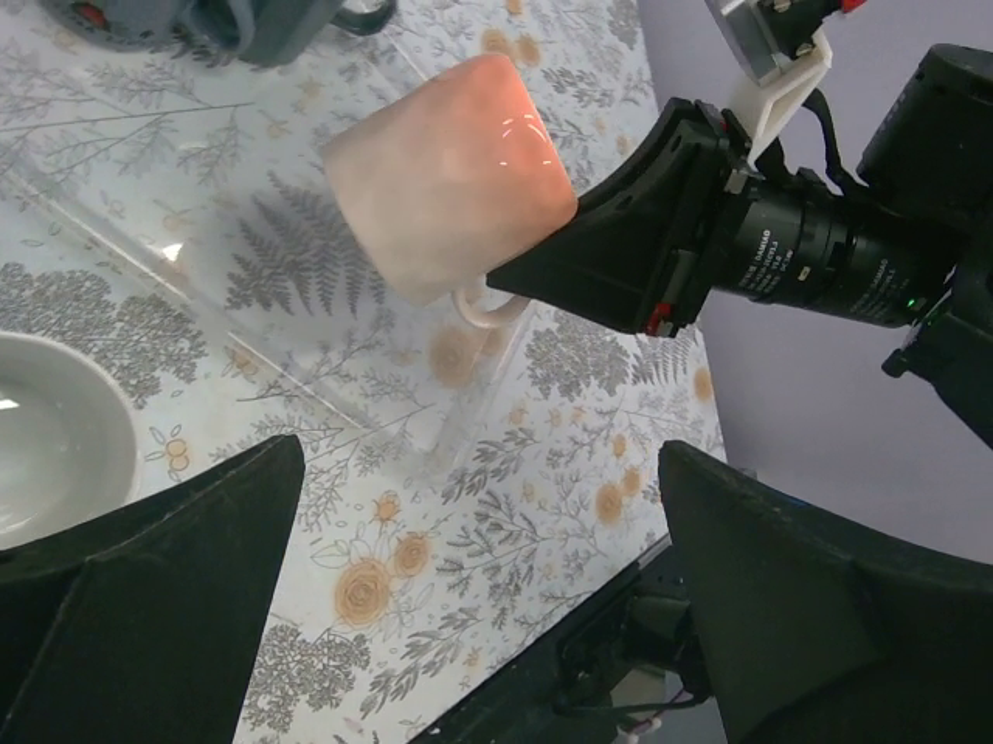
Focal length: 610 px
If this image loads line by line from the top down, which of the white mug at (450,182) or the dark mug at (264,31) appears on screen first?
the dark mug
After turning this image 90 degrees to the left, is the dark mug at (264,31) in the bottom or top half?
bottom
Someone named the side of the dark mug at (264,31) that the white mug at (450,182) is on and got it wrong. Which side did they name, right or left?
left
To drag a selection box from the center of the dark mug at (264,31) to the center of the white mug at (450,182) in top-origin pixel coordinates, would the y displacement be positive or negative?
positive
